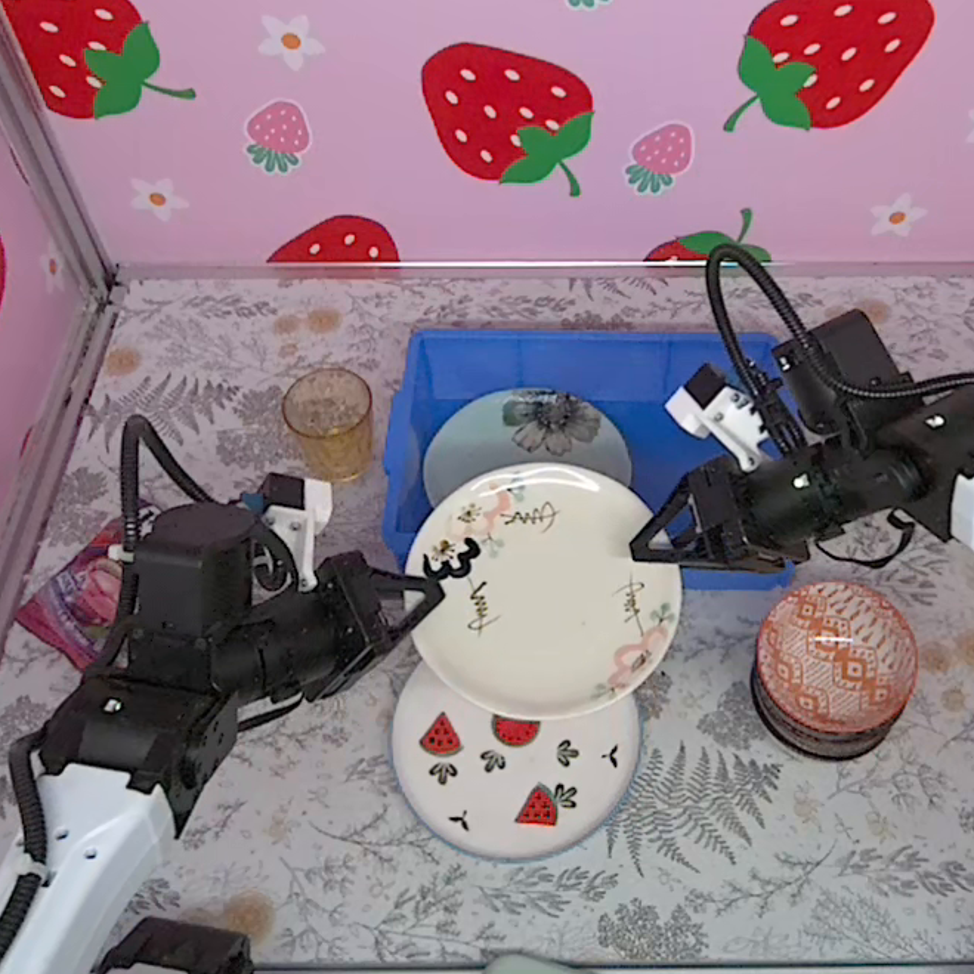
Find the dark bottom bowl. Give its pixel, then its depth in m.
(828, 745), 0.809 m
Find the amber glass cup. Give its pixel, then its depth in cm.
(333, 426), 97.7 cm
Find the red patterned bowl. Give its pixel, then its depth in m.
(835, 658), 0.861 m
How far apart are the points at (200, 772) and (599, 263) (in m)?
0.814
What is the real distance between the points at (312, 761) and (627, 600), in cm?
31.5
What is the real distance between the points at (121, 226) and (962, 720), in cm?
100.4
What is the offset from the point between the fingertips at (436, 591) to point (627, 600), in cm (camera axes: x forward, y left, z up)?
0.1, -13.8, -0.7
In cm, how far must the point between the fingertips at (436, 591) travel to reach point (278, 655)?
14.6
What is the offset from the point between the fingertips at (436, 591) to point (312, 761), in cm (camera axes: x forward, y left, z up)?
10.8, 11.4, -16.2
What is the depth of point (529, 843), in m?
0.836
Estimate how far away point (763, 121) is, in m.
1.128
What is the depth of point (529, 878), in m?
0.829
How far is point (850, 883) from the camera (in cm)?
82.5
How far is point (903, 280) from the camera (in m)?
1.239
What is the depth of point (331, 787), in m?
0.875
